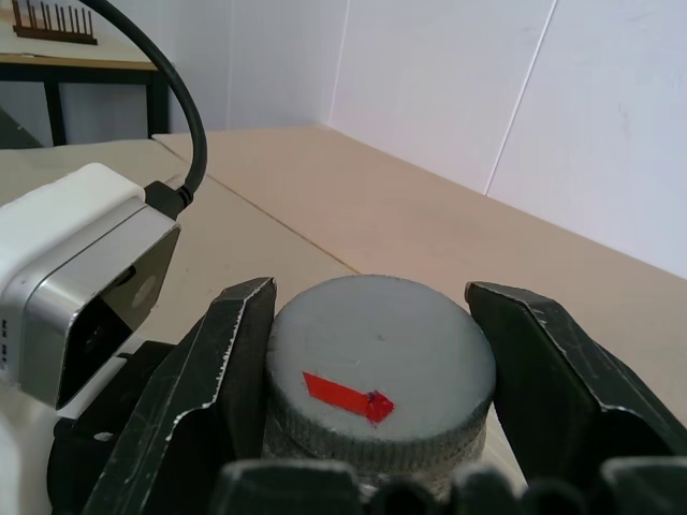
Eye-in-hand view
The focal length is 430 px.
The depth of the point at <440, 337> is 8.7 cm.
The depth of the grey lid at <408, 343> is 8.4 cm.
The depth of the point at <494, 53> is 66.1 cm.
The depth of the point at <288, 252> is 43.7 cm.
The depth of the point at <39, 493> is 11.9 cm.
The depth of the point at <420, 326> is 8.9 cm.
